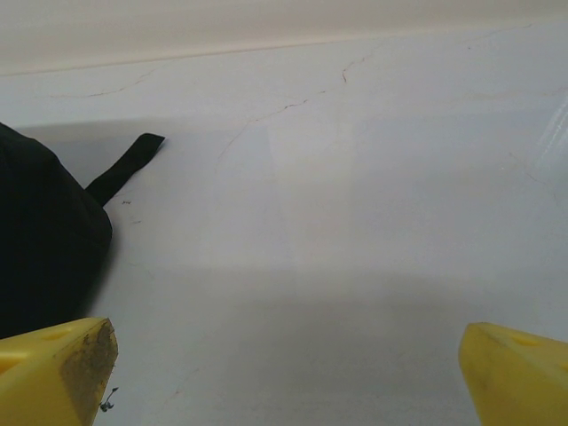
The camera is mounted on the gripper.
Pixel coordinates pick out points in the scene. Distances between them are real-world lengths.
range point (333, 26) to point (43, 384):
41 centimetres
point (311, 38) depth from viewpoint:
39 centimetres
farther item, point (333, 26) vs point (88, 256):
Point (333, 26)
point (440, 323) distance from viewpoint:
17 centimetres
